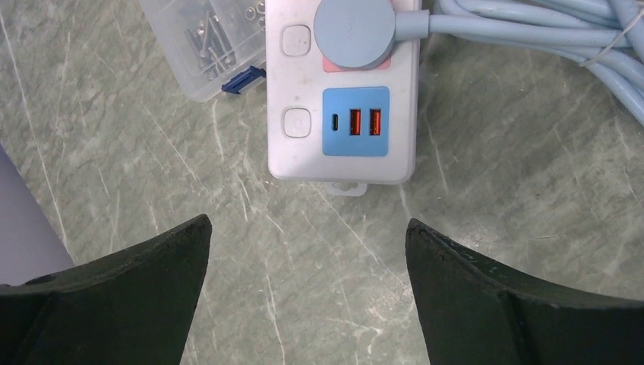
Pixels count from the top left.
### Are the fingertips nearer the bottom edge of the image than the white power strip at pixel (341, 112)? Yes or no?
Yes.

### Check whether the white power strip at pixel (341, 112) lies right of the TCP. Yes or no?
yes

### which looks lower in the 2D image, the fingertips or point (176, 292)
Point (176, 292).

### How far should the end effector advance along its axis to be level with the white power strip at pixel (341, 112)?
Approx. 52 mm.

